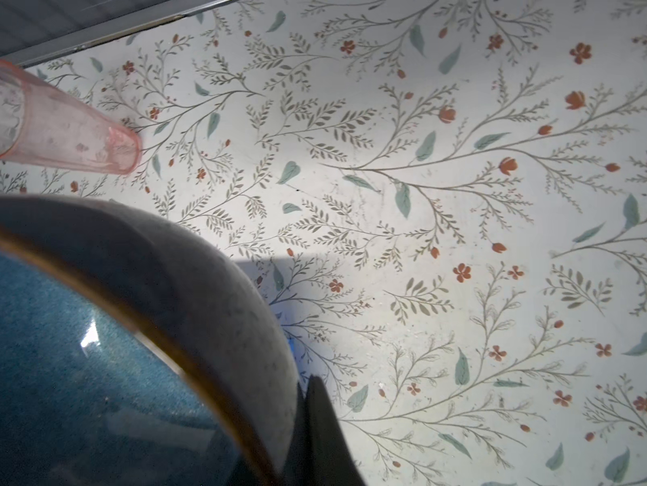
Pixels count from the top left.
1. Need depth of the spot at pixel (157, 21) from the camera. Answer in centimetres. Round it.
34
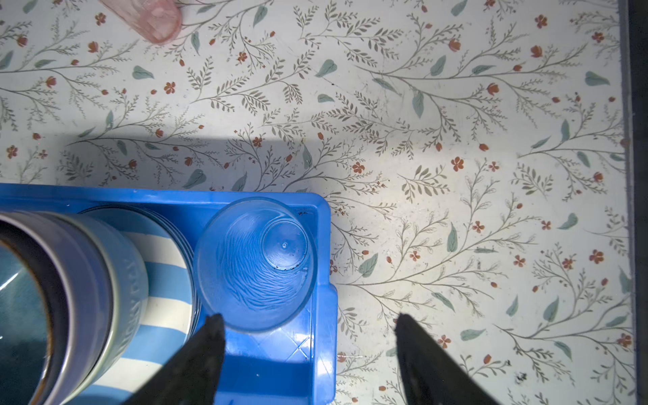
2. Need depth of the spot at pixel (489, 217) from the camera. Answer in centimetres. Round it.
29
